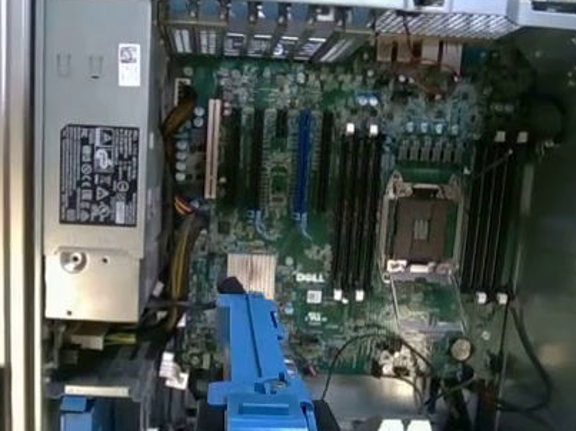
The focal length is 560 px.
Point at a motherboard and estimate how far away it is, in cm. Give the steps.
Position in the image: (355, 186)
Endpoints: (188, 200), (515, 213)
Size in pixels = sqrt((515 - 188)^2 + (213 - 200)^2) = 327 px
Actual size ≈ 30.6 cm
Distance = focal length * actual size / size in pixels = 560 * 30.6 / 327 = 52.4 cm
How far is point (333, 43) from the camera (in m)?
0.428
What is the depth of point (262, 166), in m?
0.510
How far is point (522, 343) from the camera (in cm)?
50.9
